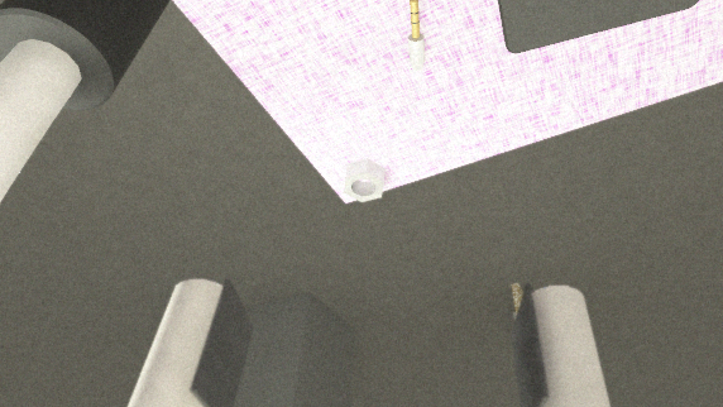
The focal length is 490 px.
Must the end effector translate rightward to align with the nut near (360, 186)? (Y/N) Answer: N
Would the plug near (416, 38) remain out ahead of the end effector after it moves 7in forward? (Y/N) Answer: Y
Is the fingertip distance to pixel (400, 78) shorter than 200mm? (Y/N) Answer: N
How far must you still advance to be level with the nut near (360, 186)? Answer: 29.7cm
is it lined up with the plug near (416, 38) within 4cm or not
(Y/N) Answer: N
